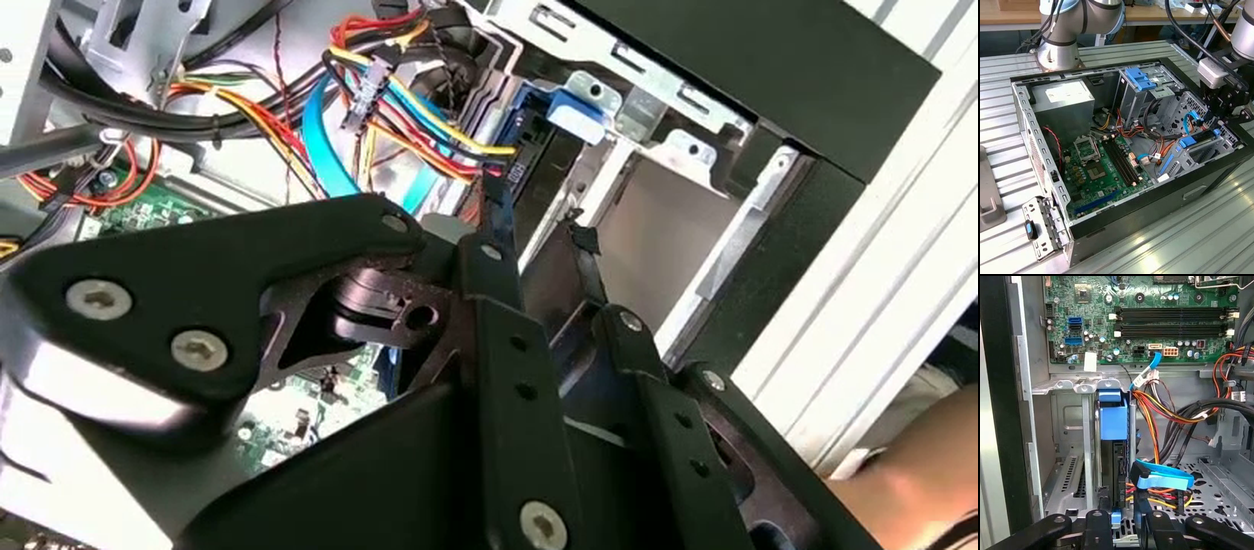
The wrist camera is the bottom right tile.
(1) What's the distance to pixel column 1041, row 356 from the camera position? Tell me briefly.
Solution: I'd estimate 27.9 centimetres.
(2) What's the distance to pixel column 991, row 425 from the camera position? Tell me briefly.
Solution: I'd estimate 34.0 centimetres.
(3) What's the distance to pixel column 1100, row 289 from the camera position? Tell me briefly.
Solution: I'd estimate 29.1 centimetres.
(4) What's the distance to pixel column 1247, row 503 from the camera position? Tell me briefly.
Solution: I'd estimate 25.6 centimetres.
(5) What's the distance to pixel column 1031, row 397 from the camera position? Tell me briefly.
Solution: I'd estimate 16.4 centimetres.
